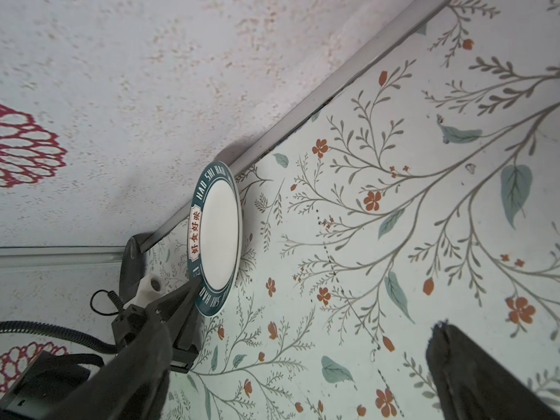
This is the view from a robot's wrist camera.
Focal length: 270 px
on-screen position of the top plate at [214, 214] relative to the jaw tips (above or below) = above
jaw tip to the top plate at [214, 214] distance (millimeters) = 315
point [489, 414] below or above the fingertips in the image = below
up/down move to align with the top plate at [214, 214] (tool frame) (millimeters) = down: 120
